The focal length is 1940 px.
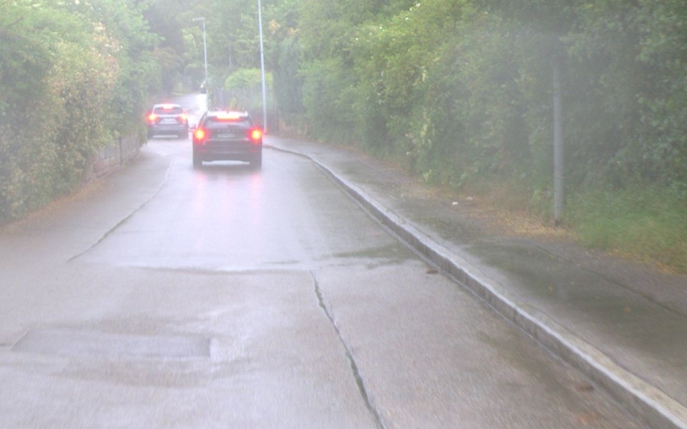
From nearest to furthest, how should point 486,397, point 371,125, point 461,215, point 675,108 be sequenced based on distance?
point 486,397, point 675,108, point 461,215, point 371,125

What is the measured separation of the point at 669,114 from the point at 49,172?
1193 cm

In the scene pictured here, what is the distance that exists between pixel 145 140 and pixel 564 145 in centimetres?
2791

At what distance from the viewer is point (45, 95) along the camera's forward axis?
82.8ft

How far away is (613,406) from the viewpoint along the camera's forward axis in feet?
33.0

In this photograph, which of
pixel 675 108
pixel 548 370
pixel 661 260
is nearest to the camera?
pixel 548 370

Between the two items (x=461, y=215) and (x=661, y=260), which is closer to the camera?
(x=661, y=260)

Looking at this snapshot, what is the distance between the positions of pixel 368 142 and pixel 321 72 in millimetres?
10316

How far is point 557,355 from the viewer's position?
39.5 feet

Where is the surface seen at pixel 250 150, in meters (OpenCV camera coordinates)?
(-2.33, -1.58, 48.49)

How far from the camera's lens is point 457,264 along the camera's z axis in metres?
18.9

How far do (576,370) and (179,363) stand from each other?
2346 millimetres

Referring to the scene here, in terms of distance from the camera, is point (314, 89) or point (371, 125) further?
point (314, 89)

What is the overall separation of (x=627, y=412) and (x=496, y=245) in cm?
913

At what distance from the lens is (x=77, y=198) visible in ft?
98.0

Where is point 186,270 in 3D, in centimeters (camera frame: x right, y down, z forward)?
(-143, 51, 1765)

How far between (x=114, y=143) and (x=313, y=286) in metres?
26.1

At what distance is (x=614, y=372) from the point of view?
10.7 m

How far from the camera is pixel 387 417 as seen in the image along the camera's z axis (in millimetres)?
9863

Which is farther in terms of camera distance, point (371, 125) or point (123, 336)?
point (371, 125)

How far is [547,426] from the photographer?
945 centimetres

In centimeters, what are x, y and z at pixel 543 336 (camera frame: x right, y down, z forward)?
(133, 81, 1298)

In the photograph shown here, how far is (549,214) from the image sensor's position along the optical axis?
2341 centimetres
